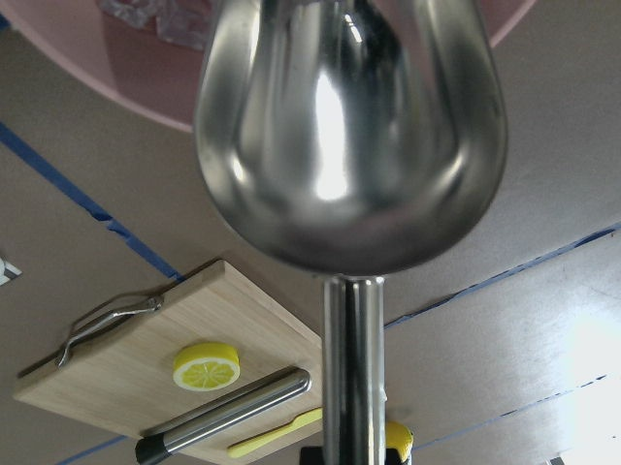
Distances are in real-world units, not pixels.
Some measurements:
> what is distance between the point at [418, 141] and the point at [292, 323]
I get 12.7 inches.
> what is distance between the point at [430, 248] and the point at [236, 338]
I get 12.5 inches.
> what is distance between the point at [351, 63] and the point at [418, 408]
I get 25.0 inches.
> How far away does the point at [292, 323] sit from the point where this was shot?
16.3 inches, roughly.
